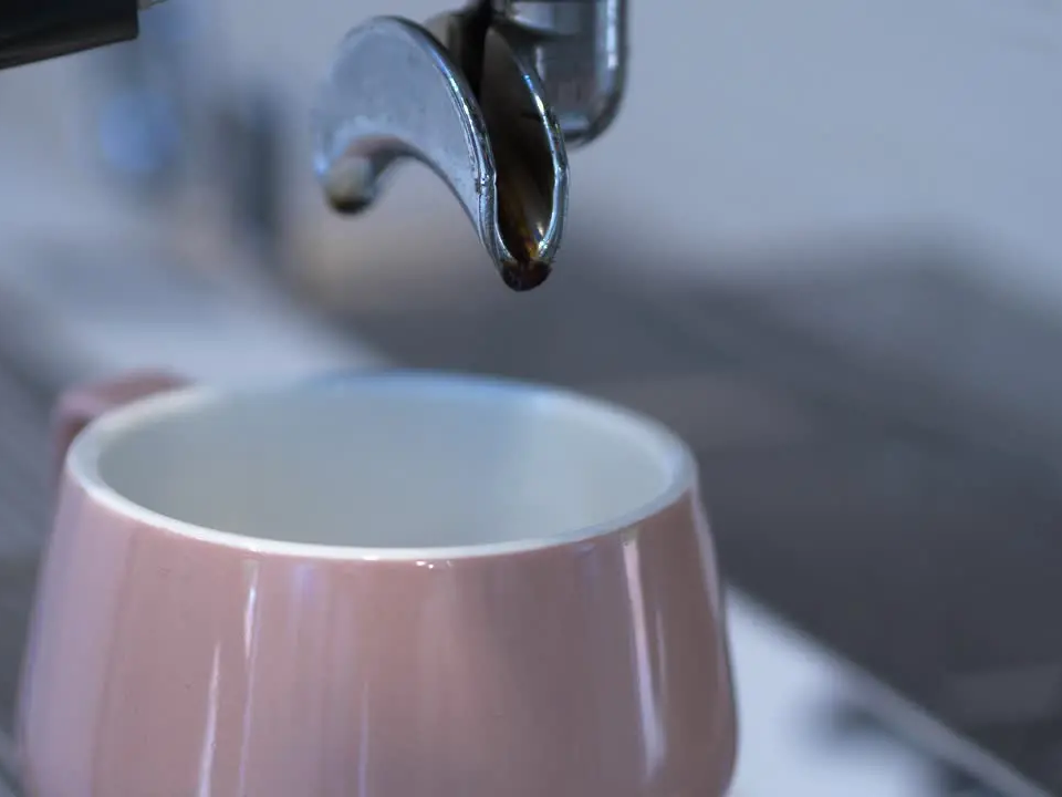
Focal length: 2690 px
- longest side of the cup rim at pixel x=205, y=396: 7.7 cm
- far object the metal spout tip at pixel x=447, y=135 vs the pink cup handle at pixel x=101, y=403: the pink cup handle
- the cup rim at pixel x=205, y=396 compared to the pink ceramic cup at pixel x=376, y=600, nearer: the pink ceramic cup
